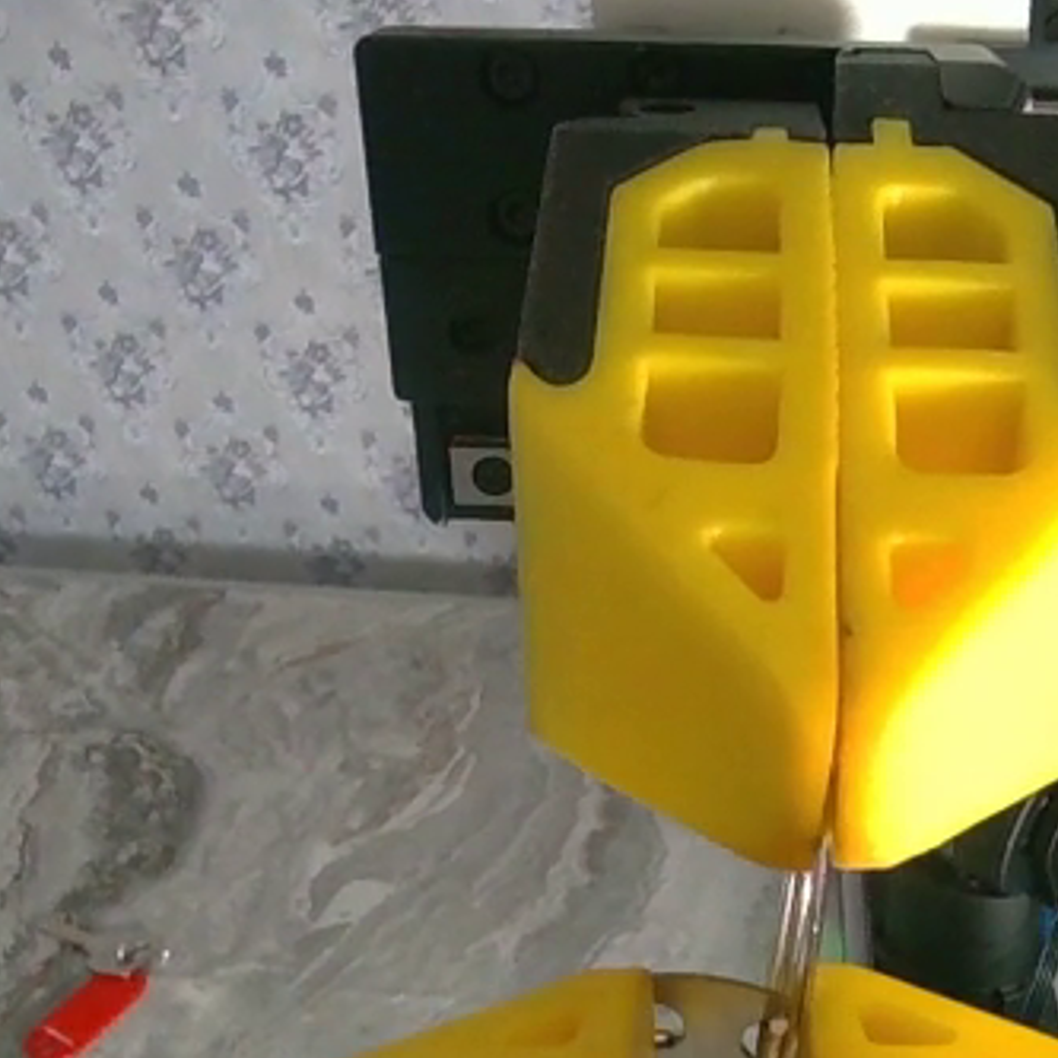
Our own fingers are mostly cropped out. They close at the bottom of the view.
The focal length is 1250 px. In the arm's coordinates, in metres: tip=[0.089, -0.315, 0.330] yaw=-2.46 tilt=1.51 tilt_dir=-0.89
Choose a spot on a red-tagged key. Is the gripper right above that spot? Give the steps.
Red-tagged key: pixel (81, 1021)
Going straight down, the gripper lands at: (716, 1039)
Error right in the picture ~ -0.227 m
Error up in the picture ~ 0.251 m
Picture right, in the arm's axes = (cos(yaw), sin(yaw)) = (cos(-2.46), sin(-2.46)) = (-0.777, -0.630)
Picture up, in the arm's axes = (-sin(yaw), cos(yaw)) = (0.630, -0.777)
Move = error right * picture right + error up * picture up = -0.227 * (-0.777, -0.630) + 0.251 * (0.630, -0.777) = (0.335, -0.052) m
Target = tip + move = (0.089, -0.315) + (0.335, -0.052) = (0.424, -0.367) m
Length of the move = sqrt(0.335**2 + (-0.052)**2) = 0.339 m
Lined up (within 0.02 m)? 0.339 >= 0.02, so no
